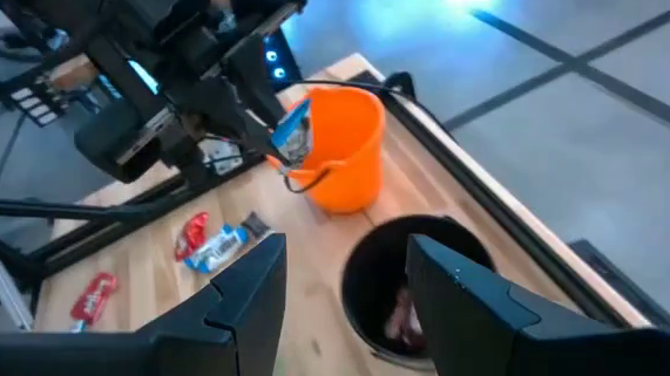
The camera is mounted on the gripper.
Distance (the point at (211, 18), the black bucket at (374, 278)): 306 mm
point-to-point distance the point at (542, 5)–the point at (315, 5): 1721 mm
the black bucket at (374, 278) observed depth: 427 mm
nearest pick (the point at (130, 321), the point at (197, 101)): the point at (197, 101)
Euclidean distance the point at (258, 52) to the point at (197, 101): 54 mm
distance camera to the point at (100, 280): 632 mm
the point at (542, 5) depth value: 2172 mm
